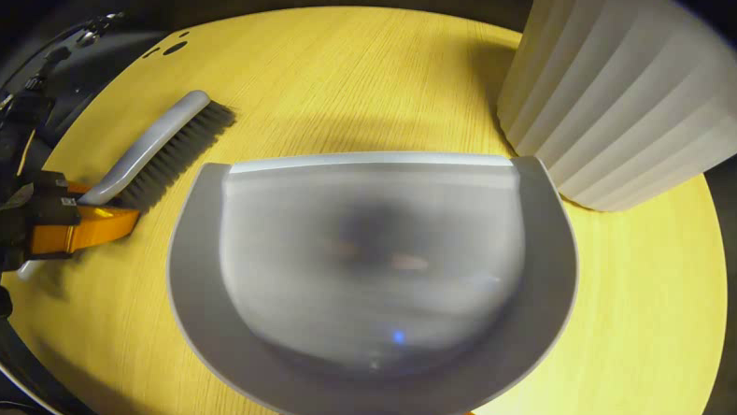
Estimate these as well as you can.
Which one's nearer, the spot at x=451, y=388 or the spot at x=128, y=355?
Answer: the spot at x=451, y=388
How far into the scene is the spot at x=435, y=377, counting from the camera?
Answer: ~11.9cm
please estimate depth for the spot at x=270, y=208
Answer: ~17.2cm
